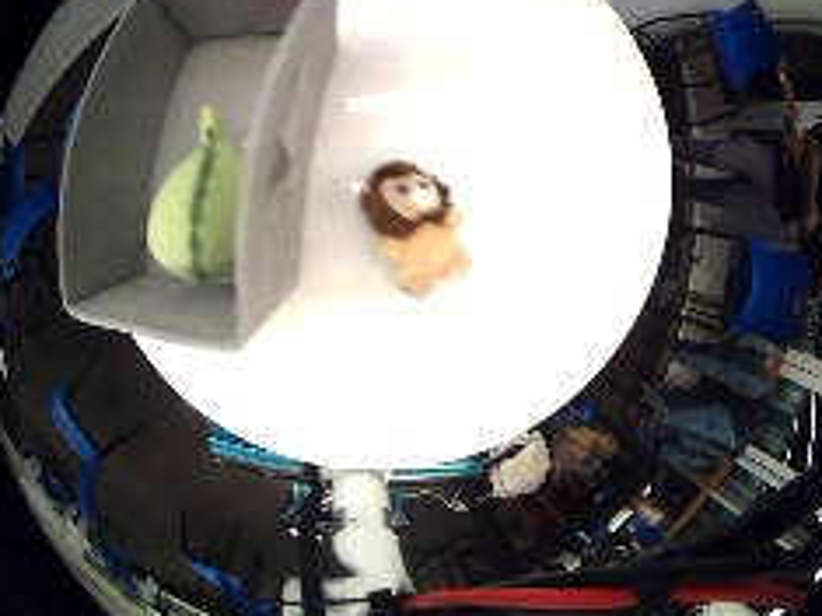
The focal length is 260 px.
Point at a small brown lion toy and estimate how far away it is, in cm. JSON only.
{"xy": [411, 211], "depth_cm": 24.9}
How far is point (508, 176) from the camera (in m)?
0.345
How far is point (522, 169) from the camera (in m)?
0.349
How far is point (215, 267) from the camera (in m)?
0.236
